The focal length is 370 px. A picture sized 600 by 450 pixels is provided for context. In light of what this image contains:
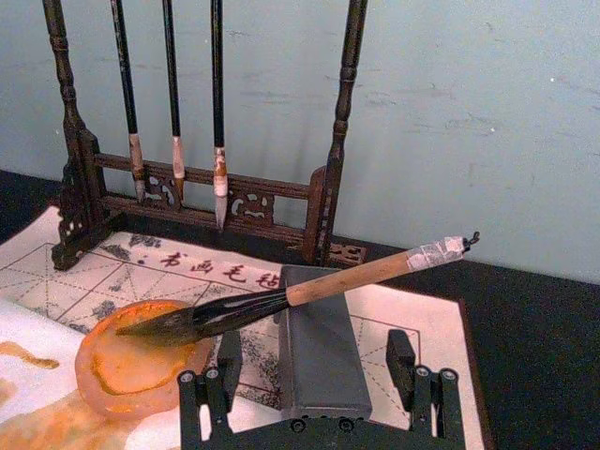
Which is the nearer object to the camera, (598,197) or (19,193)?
(598,197)

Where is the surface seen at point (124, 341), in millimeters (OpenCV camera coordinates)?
(-129, 87, 273)

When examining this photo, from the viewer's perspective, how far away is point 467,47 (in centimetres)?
34.7

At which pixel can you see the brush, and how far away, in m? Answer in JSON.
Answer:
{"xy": [282, 302], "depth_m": 0.246}

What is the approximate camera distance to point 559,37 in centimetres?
32.6

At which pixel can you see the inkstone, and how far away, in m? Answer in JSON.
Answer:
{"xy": [142, 367], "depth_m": 0.257}

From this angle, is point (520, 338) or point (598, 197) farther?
point (598, 197)

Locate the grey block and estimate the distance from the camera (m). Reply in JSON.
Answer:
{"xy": [319, 356], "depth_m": 0.219}

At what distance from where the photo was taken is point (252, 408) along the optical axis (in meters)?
0.25

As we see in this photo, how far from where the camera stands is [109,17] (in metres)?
0.42

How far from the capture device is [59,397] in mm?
250

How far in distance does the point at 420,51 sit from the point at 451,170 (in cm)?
12.8

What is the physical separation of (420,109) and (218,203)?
0.23 m

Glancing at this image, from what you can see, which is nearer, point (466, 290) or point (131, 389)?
point (131, 389)

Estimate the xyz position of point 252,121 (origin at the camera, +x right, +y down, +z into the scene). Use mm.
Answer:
(-53, -123, 436)

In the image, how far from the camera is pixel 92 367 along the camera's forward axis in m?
0.26

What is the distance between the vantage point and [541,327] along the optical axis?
35.1cm

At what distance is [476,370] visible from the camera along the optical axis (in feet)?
0.96

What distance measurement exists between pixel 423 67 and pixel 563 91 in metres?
0.13

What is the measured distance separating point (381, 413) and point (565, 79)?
13.35 inches
